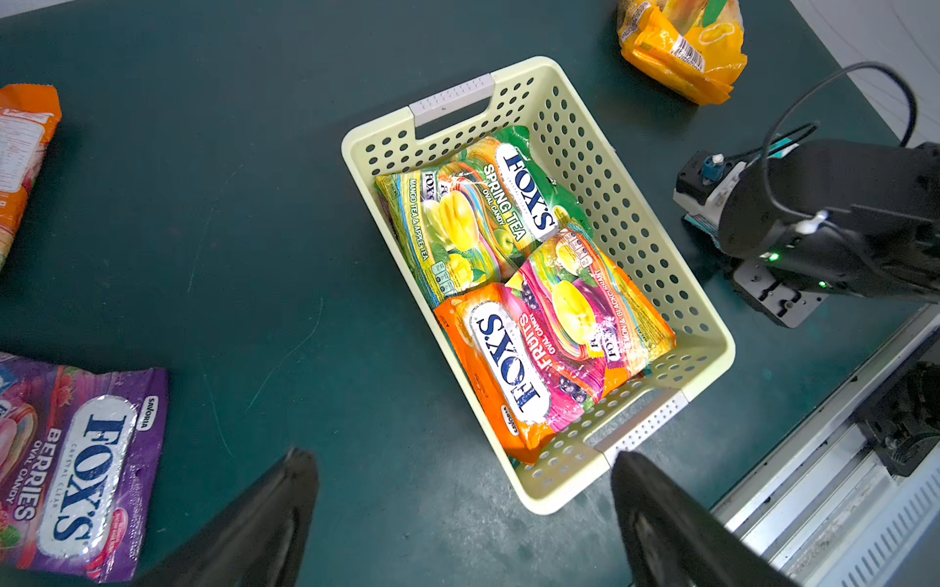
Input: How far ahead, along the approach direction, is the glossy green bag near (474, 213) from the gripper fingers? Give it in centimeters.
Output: around 23.0 cm
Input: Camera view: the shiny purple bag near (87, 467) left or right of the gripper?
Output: left
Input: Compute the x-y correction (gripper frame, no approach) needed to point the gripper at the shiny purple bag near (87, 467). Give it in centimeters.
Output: left: 26.0 cm; down: 12.0 cm
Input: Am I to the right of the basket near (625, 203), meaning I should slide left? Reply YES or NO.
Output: NO
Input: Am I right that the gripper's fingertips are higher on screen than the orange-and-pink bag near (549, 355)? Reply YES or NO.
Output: NO
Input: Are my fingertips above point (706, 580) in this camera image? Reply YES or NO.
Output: YES
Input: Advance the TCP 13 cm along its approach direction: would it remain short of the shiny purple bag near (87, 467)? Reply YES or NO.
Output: NO
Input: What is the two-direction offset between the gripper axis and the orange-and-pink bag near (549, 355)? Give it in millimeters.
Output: right: 68 mm; down: 80 mm
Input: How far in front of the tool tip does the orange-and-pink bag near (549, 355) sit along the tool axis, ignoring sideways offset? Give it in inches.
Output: around 6.0 in
